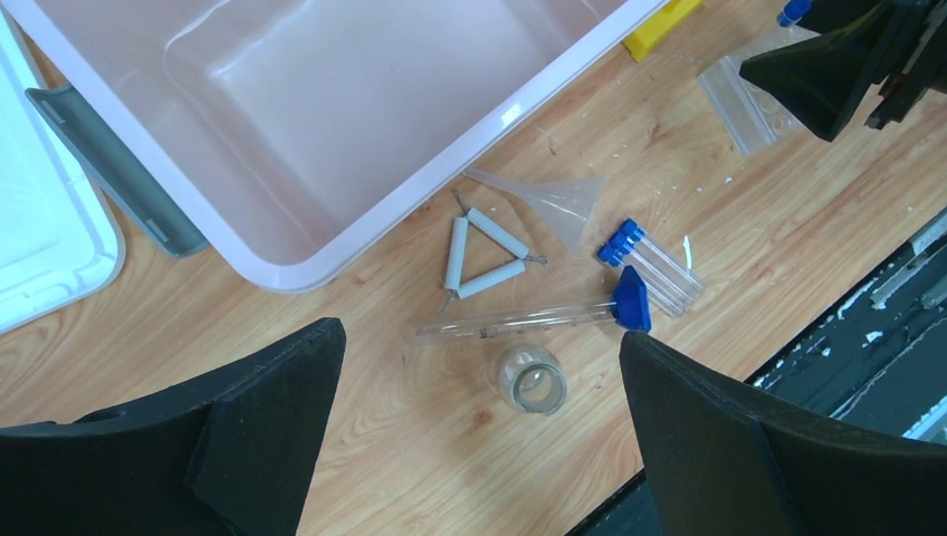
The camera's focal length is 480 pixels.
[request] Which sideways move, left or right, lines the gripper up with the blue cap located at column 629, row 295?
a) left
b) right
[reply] b
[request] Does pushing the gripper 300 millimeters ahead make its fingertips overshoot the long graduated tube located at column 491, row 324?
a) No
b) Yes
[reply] b
